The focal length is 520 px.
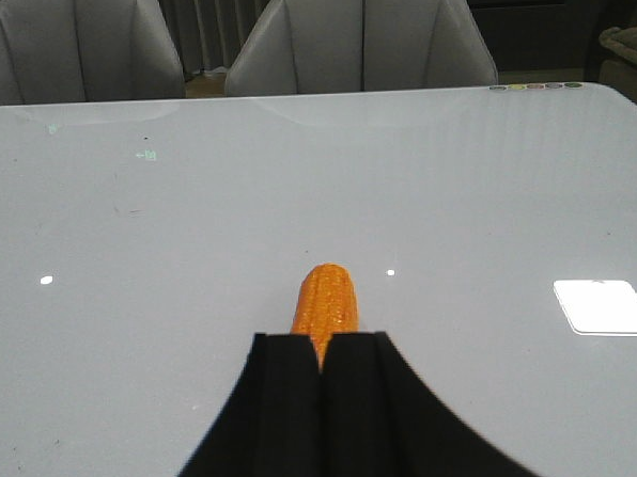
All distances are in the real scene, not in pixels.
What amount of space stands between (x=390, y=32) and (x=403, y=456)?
0.964m

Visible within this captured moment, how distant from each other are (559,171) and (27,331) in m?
0.521

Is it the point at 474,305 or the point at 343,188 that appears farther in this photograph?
the point at 343,188

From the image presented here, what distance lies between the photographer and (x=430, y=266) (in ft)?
1.412

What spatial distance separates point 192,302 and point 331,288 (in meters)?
0.120

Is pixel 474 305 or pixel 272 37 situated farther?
pixel 272 37

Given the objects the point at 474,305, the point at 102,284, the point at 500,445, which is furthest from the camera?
the point at 102,284

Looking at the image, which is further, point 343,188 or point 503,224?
point 343,188

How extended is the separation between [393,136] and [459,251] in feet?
0.889

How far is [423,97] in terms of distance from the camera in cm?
80.3

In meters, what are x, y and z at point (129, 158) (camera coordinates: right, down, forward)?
(-0.235, -0.100, 0.654)

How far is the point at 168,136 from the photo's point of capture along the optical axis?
71.2 cm

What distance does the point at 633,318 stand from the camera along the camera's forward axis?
14.47 inches

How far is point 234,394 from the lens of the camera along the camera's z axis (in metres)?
0.092

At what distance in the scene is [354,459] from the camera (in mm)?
78

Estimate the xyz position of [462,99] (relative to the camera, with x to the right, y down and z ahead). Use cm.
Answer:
(21.4, -20.7, 78.6)

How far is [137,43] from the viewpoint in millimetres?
1055

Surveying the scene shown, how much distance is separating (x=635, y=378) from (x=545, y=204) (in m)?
0.219

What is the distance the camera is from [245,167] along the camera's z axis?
61.5 cm

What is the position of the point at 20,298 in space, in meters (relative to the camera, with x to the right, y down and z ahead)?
(-0.235, 0.047, 0.418)

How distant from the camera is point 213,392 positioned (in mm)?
329

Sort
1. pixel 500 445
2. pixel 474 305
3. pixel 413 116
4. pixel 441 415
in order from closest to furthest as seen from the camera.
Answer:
pixel 441 415
pixel 500 445
pixel 474 305
pixel 413 116

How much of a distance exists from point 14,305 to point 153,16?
80.5cm
